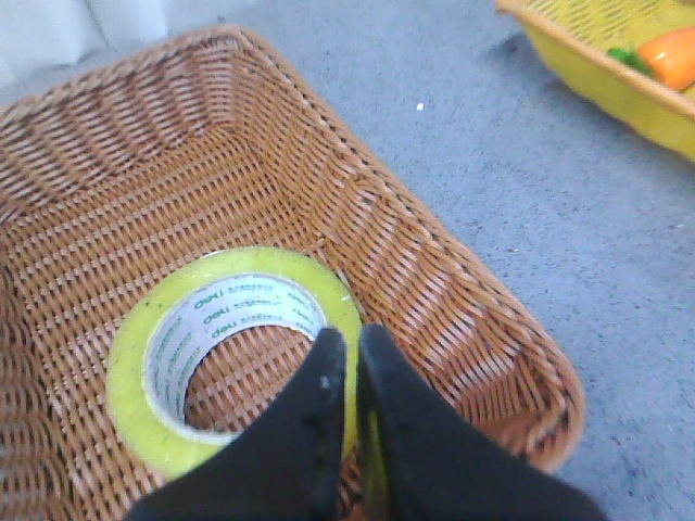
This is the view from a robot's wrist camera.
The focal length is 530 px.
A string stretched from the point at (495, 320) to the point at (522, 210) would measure 13.3 cm.
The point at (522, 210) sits 34.5 cm from the camera.
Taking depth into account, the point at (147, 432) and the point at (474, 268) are 15.2 cm apart.
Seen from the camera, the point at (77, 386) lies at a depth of 28.0 cm.
